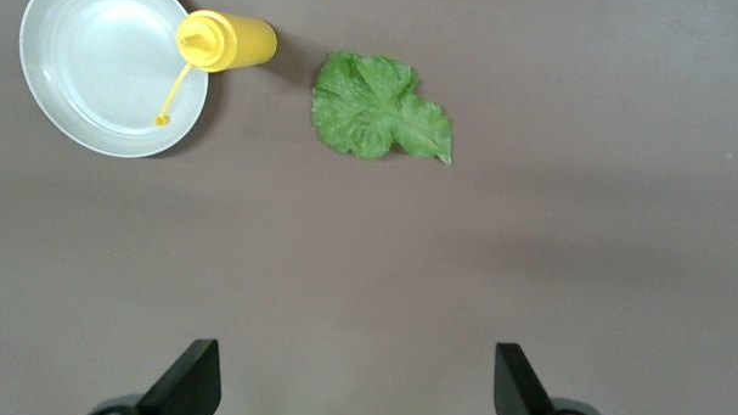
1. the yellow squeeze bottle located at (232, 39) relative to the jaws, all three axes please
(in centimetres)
left: 11.4; up: 14.8; forward: 23.1
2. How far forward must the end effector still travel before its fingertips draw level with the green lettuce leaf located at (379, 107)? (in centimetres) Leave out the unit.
36.0
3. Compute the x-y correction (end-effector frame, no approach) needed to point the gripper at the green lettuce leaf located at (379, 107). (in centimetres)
right: 0.1; up: 9.9
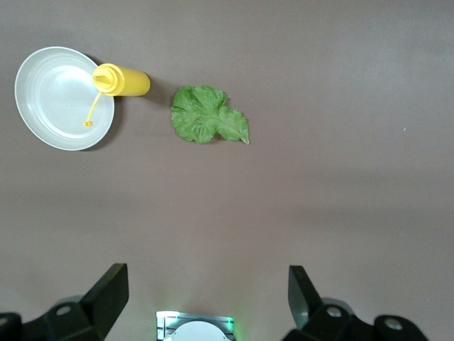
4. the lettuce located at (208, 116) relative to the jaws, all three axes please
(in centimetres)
left: 2.6; up: 12.5; forward: 40.0
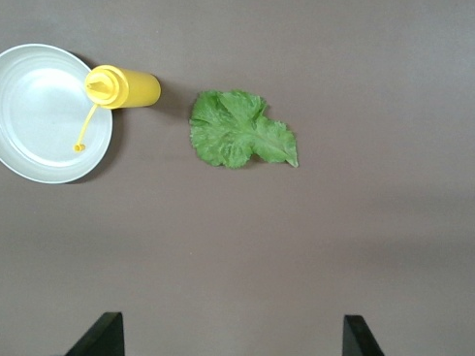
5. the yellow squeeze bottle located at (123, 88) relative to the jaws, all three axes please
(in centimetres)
left: 13.9; up: 13.8; forward: 26.8
